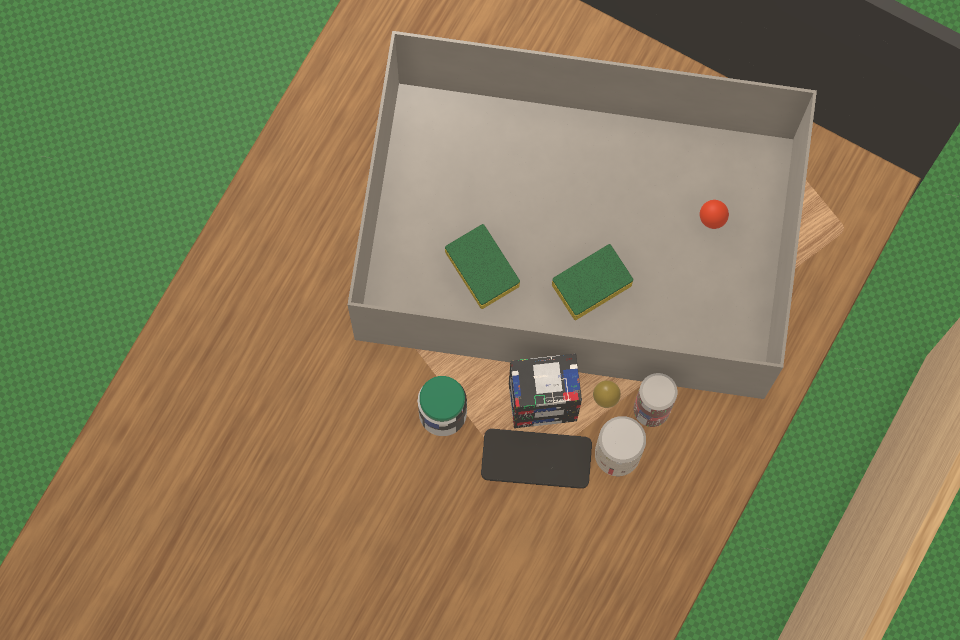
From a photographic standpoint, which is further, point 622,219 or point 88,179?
point 88,179

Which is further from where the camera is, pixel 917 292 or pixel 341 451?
pixel 917 292

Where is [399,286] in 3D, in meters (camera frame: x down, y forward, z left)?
(-0.049, 3.572, 0.118)

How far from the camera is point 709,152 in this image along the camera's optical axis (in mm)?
3620

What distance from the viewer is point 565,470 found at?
3506mm

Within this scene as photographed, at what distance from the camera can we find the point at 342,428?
3526 mm

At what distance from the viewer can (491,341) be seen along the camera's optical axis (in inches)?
135.14

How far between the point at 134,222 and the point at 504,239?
113.2 cm

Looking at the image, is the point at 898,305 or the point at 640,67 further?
the point at 898,305

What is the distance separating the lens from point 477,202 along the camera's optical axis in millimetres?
3601

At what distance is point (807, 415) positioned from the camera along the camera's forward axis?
14.508 ft

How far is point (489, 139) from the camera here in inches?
142.65

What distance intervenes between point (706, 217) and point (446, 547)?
610 mm

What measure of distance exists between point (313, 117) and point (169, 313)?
0.363 meters

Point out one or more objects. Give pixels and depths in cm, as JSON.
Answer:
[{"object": "ball", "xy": [714, 214], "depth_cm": 355.5}, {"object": "phone", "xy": [536, 458], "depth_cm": 350.9}]

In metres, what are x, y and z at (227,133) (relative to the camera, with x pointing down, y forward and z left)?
(-0.346, 4.537, 0.469)

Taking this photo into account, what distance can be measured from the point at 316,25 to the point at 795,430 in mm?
1168

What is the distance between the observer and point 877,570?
319.7cm
